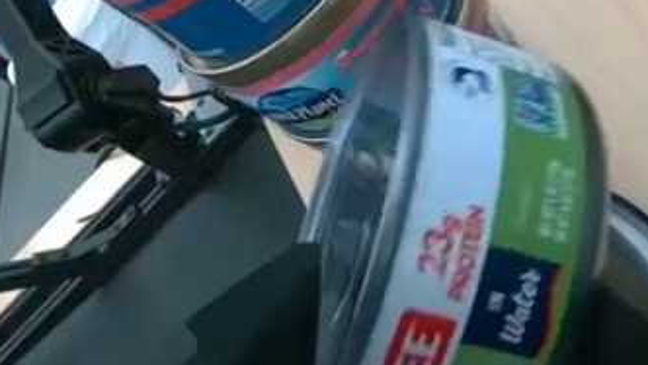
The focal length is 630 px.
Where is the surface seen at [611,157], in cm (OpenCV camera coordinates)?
(8.0, -0.7, 16.9)

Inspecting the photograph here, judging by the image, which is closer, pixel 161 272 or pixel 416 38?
pixel 416 38

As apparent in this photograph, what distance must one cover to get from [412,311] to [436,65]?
0.116ft

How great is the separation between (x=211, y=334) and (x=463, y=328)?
3.4 cm

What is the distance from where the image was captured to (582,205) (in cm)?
8.8

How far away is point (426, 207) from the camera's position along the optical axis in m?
0.084

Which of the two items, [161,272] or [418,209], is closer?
[418,209]

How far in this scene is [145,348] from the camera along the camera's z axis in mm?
543

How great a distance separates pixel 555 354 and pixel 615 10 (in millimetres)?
143

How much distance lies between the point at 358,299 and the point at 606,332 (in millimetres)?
35

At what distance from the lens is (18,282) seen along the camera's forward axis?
2.039 feet

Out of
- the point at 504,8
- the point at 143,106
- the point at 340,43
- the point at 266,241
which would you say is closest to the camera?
the point at 340,43

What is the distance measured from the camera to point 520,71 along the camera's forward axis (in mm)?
96

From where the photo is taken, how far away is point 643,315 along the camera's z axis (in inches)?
2.99

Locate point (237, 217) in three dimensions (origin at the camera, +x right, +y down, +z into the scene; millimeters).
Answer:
(-71, 29, 543)

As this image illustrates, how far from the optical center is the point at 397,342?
0.087 meters

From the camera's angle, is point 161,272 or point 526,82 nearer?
point 526,82

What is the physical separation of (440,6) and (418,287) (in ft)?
0.372

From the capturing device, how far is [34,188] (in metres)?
3.327

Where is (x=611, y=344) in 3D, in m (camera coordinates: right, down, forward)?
(0.040, 0.022, 0.084)

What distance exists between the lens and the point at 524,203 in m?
0.086

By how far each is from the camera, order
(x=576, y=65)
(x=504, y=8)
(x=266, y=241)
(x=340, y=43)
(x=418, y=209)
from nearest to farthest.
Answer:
(x=418, y=209) → (x=340, y=43) → (x=576, y=65) → (x=504, y=8) → (x=266, y=241)

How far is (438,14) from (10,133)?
428.0cm
